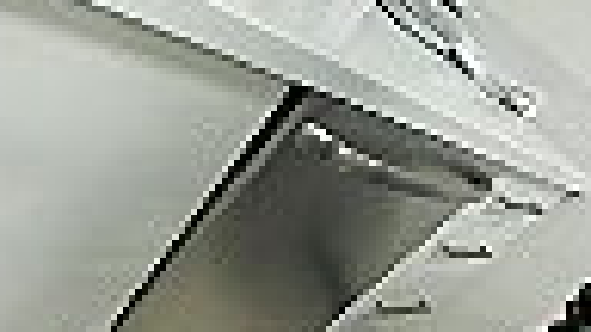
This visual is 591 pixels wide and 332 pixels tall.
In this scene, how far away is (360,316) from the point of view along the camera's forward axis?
55.06 inches

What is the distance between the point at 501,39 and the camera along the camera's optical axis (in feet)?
5.450

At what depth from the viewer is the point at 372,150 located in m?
0.790

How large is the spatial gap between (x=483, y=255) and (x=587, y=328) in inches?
26.17

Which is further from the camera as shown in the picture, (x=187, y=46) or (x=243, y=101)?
(x=243, y=101)

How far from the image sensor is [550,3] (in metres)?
1.596

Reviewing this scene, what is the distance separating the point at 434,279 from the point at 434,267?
10.0 cm

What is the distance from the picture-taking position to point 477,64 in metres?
1.380

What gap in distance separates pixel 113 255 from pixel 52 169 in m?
0.194

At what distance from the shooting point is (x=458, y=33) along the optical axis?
133.6 cm

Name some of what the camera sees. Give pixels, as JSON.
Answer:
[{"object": "dishwasher", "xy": [255, 273]}]

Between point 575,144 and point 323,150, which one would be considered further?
point 575,144

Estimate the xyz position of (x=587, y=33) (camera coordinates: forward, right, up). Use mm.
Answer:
(1534, 757, 341)

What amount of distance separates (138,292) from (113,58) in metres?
0.439

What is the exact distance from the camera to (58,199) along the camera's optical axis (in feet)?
1.899

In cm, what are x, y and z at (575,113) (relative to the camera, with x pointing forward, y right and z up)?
(152.7, 73.1, 13.4)

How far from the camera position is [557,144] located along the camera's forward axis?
1542 mm

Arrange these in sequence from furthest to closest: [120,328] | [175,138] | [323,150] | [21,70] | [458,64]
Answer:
[458,64] > [120,328] > [323,150] > [175,138] > [21,70]
